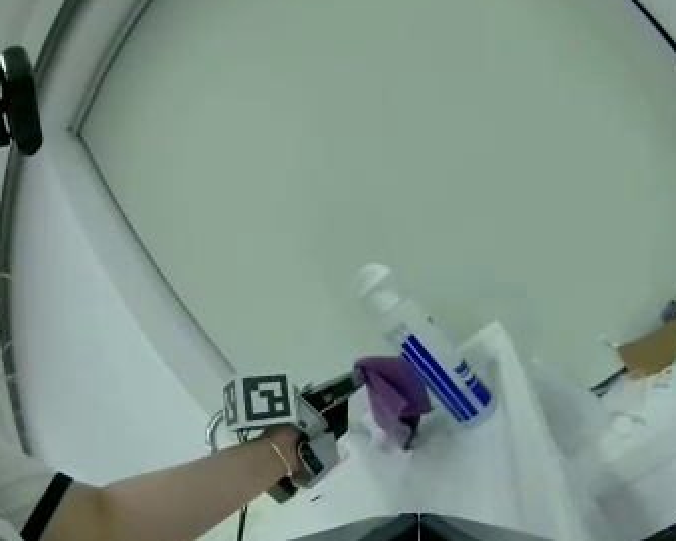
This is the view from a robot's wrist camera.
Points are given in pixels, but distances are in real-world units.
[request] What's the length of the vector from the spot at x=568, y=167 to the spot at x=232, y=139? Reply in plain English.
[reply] My estimate is 866 mm.
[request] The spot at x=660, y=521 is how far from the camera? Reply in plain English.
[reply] Around 280 mm.
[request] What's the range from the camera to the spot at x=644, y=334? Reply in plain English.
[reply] Approximately 491 mm.
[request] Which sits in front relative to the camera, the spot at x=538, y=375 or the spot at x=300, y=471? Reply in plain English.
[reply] The closer one is the spot at x=300, y=471.
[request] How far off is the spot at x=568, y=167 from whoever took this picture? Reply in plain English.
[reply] Looks like 568 mm.
